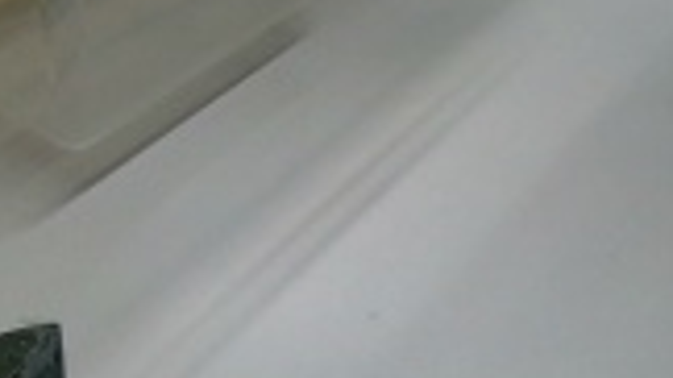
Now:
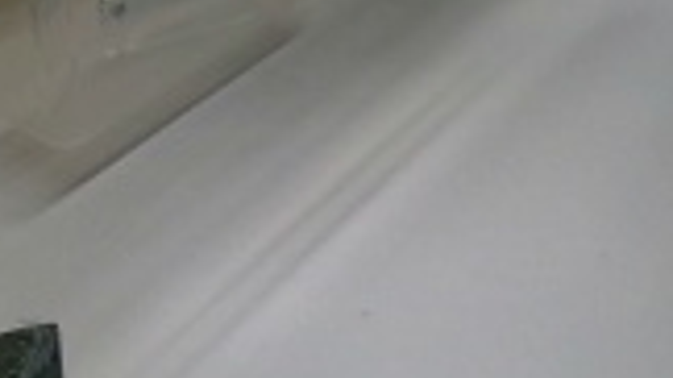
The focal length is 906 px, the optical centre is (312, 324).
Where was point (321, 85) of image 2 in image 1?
[329, 87]
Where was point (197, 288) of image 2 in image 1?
[204, 289]
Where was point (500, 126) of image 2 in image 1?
[507, 128]
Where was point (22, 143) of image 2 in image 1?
[32, 145]
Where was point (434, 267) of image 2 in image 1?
[440, 269]
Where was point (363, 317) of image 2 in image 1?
[369, 318]
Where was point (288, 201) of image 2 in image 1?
[295, 203]
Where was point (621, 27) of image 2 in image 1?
[629, 28]
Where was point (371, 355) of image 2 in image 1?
[377, 356]
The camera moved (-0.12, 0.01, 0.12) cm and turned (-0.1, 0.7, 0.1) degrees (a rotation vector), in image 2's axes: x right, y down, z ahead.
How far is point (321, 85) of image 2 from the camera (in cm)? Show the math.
Same point in image 1: (329, 87)
Lens distortion: small
With the camera's turn undone = (329, 87) rotated by (0.1, -0.7, -0.1) degrees = (318, 85)
Disparity in x = 318 - 321 = -3 px, too small to triangulate
Depth by eye ≈ 28.7 cm
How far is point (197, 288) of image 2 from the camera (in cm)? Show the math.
Same point in image 1: (204, 289)
Lens distortion: small
With the camera's turn undone = (204, 289) rotated by (0.1, -0.7, -0.1) degrees = (193, 288)
Disparity in x = 193 - 197 = -4 px, too small to triangulate
Depth by eye ≈ 22.5 cm
